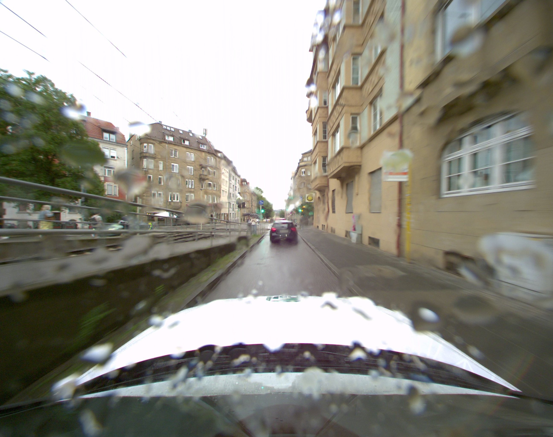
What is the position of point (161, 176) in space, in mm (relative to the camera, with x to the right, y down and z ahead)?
(-26794, -9001, 46631)

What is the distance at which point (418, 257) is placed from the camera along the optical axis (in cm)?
644

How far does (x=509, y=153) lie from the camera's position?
4017 mm

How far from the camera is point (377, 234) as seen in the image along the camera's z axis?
9231 mm

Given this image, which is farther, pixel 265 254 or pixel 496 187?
pixel 265 254

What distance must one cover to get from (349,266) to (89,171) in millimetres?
27139

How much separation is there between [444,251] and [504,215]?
179cm

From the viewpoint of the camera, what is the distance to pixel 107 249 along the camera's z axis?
11.0 metres

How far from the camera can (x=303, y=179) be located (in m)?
53.3

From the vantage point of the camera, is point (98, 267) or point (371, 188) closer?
point (98, 267)

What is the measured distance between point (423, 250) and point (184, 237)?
1765cm

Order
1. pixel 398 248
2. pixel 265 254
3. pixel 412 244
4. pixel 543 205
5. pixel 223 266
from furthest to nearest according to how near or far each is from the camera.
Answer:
pixel 265 254, pixel 398 248, pixel 412 244, pixel 223 266, pixel 543 205

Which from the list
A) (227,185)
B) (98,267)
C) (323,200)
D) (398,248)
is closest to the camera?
(98,267)

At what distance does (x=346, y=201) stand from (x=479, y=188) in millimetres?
9422

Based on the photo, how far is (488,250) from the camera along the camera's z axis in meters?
4.17

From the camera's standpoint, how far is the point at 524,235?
3339mm

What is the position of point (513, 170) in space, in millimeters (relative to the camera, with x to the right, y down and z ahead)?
(4428, -871, 3933)

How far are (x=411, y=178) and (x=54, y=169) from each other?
29.4 metres

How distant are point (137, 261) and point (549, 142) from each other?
682 cm

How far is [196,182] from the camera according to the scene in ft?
171

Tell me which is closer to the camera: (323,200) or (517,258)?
(517,258)

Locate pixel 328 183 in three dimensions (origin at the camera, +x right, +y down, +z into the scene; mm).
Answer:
(4500, -3087, 19291)

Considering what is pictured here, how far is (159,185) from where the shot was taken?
46.2m
